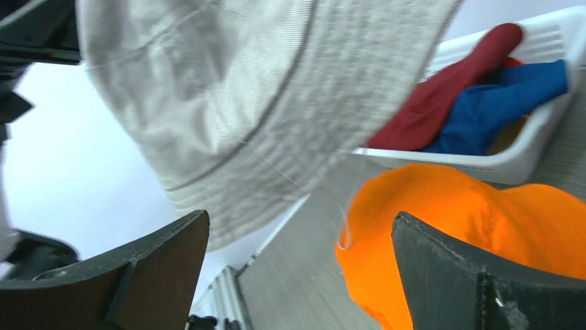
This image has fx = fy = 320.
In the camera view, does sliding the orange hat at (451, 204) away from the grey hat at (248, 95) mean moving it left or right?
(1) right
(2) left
(1)
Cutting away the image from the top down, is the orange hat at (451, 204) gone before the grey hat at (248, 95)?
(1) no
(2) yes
(1)
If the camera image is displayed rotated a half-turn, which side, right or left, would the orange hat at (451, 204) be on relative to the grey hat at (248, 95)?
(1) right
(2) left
(2)
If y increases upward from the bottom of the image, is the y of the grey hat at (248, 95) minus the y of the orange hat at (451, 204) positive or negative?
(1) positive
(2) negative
(1)
